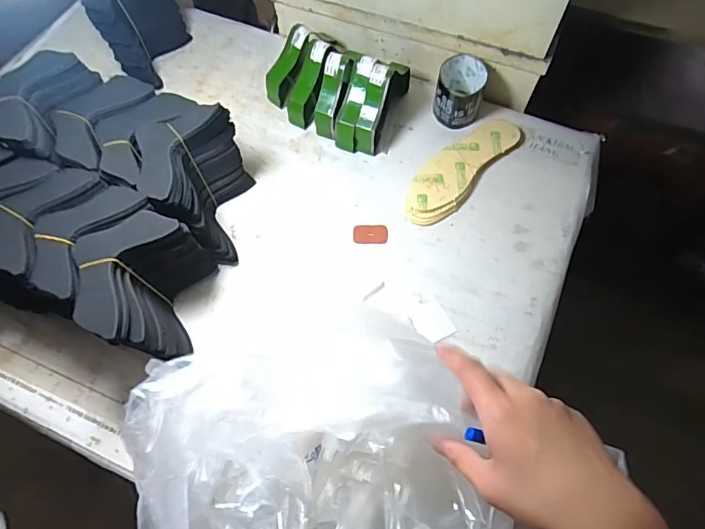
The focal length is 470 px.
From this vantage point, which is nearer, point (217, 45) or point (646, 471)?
point (217, 45)

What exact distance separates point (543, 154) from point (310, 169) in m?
0.375

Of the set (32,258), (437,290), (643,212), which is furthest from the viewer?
(643,212)

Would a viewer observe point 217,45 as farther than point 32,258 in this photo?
Yes

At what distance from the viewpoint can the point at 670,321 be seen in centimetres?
149.0

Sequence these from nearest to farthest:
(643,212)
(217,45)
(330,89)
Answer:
1. (330,89)
2. (217,45)
3. (643,212)

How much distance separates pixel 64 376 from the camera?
606 millimetres

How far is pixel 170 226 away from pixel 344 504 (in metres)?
0.338

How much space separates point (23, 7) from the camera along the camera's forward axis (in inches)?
56.48

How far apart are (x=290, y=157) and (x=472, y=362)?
50.0cm

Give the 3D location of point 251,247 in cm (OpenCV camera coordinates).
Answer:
(-14.7, -2.5, 67.9)

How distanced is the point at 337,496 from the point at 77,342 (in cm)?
40.6

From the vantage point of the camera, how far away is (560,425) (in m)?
0.312

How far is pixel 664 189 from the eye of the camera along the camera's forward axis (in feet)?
4.187

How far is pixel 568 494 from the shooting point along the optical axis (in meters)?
0.285

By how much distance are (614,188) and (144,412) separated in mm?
1329

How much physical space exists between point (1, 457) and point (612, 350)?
5.721 feet

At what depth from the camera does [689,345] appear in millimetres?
1448

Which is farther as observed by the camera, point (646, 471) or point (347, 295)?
point (646, 471)

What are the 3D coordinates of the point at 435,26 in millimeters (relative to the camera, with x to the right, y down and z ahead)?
(129, -371, 731)

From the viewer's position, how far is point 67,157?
559 mm

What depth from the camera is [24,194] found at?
0.545m

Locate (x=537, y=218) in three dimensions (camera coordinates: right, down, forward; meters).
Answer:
(0.276, -0.068, 0.699)
